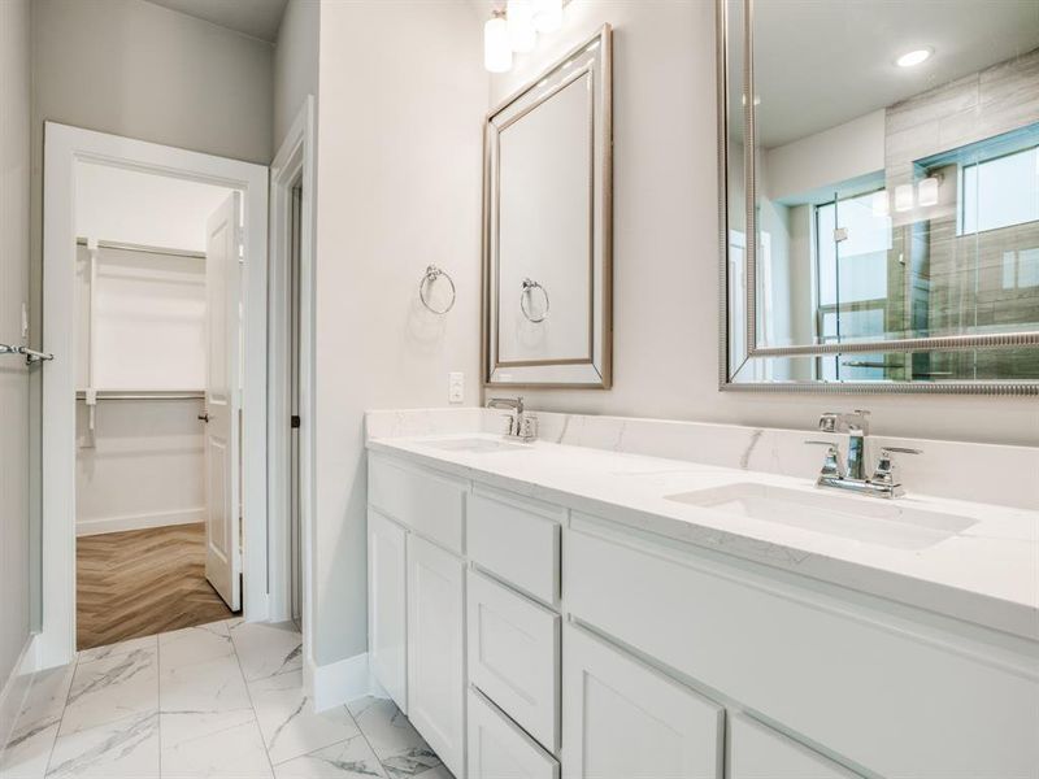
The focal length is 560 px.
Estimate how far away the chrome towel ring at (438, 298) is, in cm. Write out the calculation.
Edges: (437, 266), (437, 315)
True size ≈ 17.8 cm
Size in the image = 315 - 266 = 49 px
Distance from the camera = focal length × true size / size in the image = 560 × 17.8 / 49 = 203.4 cm
